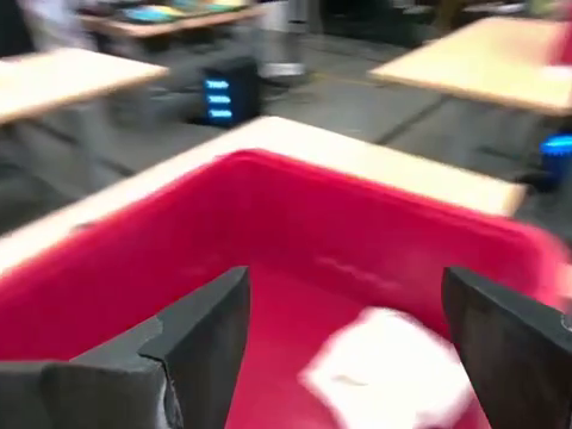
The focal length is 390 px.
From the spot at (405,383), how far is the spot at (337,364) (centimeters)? 8.5 cm
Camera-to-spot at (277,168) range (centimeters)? 53.7 cm
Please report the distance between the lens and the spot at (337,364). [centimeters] 48.3 cm
